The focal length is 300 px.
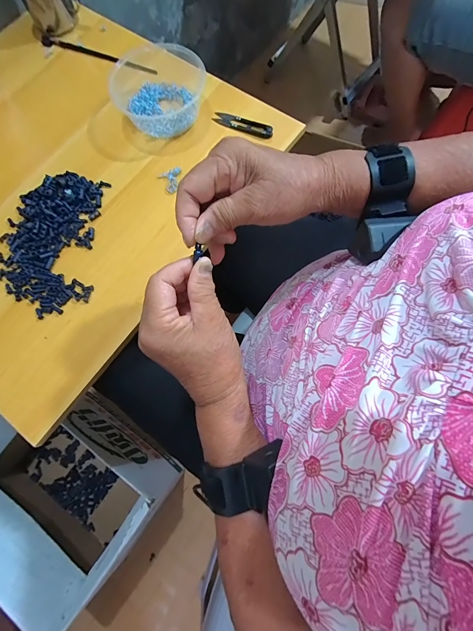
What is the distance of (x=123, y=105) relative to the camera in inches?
18.56

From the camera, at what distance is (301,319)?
272 millimetres

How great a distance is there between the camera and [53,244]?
0.430m

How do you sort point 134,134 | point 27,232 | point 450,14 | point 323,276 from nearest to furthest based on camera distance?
point 323,276 → point 27,232 → point 134,134 → point 450,14

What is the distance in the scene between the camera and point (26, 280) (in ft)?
1.372

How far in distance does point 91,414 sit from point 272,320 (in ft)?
1.985

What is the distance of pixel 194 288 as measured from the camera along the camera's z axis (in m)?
0.246

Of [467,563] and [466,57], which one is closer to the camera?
[467,563]

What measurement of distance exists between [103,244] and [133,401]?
0.749ft

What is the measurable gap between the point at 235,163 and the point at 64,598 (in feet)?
2.685

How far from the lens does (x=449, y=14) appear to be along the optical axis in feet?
2.104

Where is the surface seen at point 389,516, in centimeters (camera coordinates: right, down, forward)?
(7.2, 9.4, 13.9)

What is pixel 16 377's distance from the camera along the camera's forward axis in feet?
1.268

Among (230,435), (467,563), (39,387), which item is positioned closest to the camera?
(467,563)

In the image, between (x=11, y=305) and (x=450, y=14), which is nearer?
(x=11, y=305)

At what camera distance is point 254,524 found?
0.224 metres

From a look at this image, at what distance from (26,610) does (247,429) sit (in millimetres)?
643

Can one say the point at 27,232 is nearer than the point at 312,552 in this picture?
No

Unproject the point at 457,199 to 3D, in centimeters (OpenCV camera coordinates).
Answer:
(15.6, -8.2, 20.9)

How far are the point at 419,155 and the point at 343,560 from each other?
0.930 feet

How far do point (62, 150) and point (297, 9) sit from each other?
131.8 centimetres

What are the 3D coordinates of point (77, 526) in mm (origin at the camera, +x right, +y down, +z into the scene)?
(-411, 546, 767)

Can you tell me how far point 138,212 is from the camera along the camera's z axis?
0.449m
